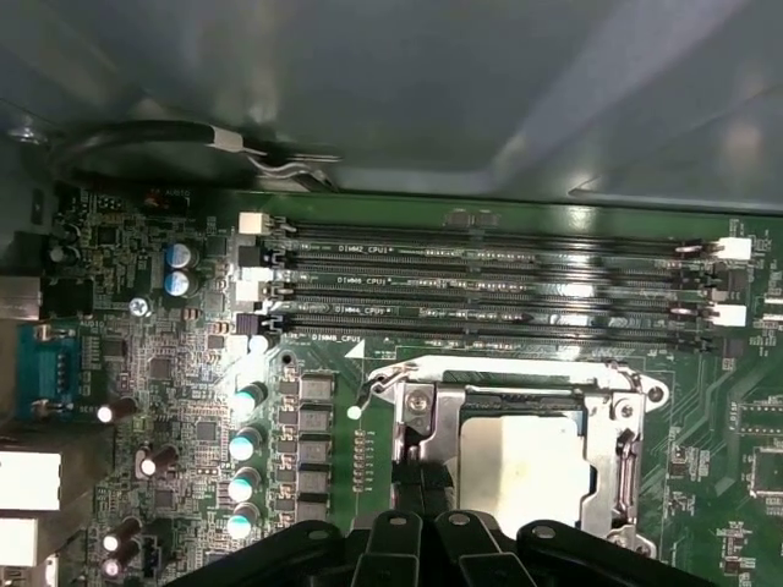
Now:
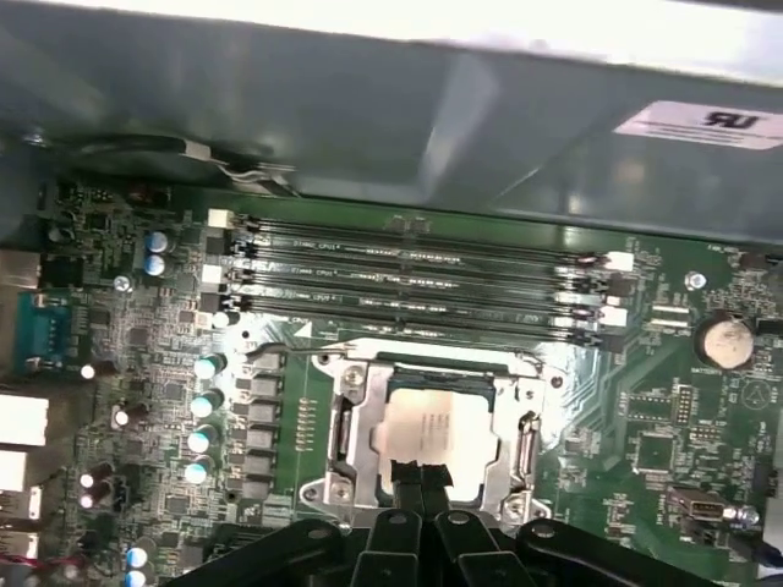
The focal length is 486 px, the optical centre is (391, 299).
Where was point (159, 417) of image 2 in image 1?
[191, 461]
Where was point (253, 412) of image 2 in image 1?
[302, 451]
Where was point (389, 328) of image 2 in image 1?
[456, 342]
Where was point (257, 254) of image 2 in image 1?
[297, 264]
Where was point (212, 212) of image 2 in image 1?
[243, 216]
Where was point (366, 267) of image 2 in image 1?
[425, 271]
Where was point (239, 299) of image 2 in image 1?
[280, 318]
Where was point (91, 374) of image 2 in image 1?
[108, 416]
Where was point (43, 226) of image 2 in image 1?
[42, 245]
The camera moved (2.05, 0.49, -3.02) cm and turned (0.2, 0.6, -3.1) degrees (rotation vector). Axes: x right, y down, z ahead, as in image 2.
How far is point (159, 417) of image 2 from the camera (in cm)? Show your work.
In image 1: (191, 461)
Lens distortion: small
Corrected for the turn = (191, 461) rotated by (-0.2, -0.6, 3.1) degrees = (176, 452)
Disparity in y = 452 - 417 = 35 px
Pixels from centre = 452 - 299 = 153 px
Depth = (focal length × move down - pixels from centre × move ahead) / disparity = (486 × 0.49 - 153 × (-3.02)) / 35 = (238.14 - (-462.06)) / 35 = 700.2 / 35 = 20.0 cm
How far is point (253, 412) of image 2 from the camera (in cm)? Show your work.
In image 1: (302, 451)
Lens distortion: small
Corrected for the turn = (302, 451) rotated by (-0.2, -0.6, 3.1) degrees = (288, 448)
Disparity in y = 448 - 412 = 36 px
Pixels from centre = 448 - 299 = 149 px
Depth = (focal length × move down - pixels from centre × move ahead) / disparity = (486 × 0.49 - 149 × (-3.02)) / 36 = (238.14 - (-449.98)) / 36 = 688.12 / 36 = 19.1 cm
